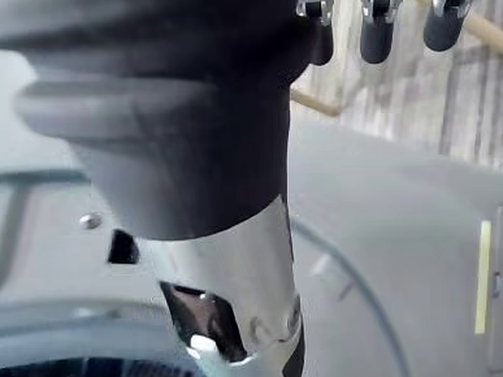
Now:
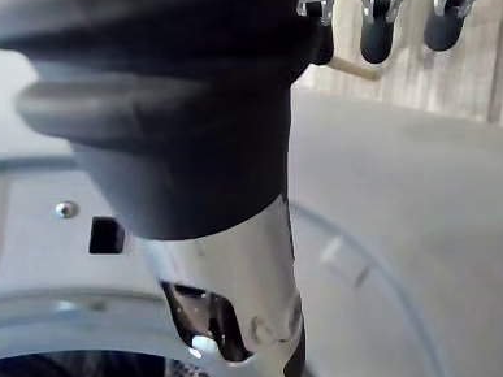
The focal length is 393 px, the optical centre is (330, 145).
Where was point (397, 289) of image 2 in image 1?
[374, 302]
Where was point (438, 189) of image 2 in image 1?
[408, 212]
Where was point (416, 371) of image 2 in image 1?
out of view
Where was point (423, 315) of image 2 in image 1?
[395, 327]
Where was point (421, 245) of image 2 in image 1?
[394, 262]
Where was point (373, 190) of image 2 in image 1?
[355, 212]
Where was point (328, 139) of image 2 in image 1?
[319, 165]
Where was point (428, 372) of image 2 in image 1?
out of view
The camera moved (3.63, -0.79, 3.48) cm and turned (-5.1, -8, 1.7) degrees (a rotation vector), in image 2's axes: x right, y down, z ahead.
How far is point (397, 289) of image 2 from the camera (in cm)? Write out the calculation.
Same point in image 1: (374, 302)
Lens distortion: small
With the camera's turn undone = (374, 302) rotated by (5.1, 8, -1.7) degrees = (433, 264)
Shift in x = 433 − 397 = 36 px
Pixels from centre = 433 − 330 = 103 px
Depth = (focal length × move right − pixels from centre × move ahead) ÷ shift = (393 × 3.63 − 103 × 3.48) ÷ 36 = (1426.59 − 358.44) ÷ 36 = 1068.15 ÷ 36 = 29.7 cm
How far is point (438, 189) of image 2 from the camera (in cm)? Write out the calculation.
Same point in image 1: (408, 212)
Lens distortion: small
With the camera's turn undone = (408, 212) rotated by (5.1, 8, -1.7) degrees = (467, 175)
Shift in x = 467 − 438 = 29 px
Pixels from centre = 467 − 330 = 137 px
Depth = (focal length × move right − pixels from centre × move ahead) ÷ shift = (393 × 3.63 − 137 × 3.48) ÷ 29 = (1426.59 − 476.76) ÷ 29 = 949.83 ÷ 29 = 32.8 cm
